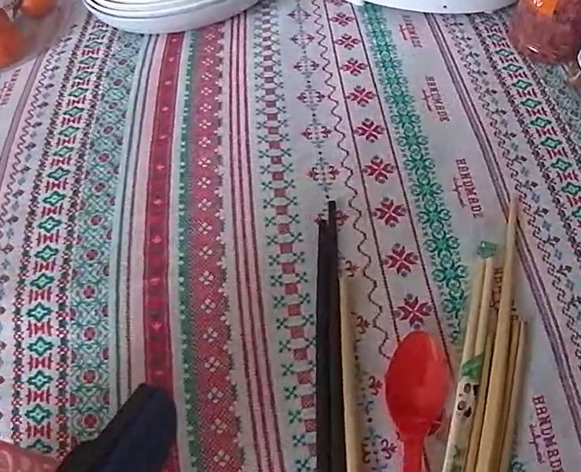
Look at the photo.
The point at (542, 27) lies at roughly 29.3cm from the camera.
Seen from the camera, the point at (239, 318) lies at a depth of 23.2cm.
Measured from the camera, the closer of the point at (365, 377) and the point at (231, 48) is the point at (365, 377).
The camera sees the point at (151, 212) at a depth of 26.4cm.
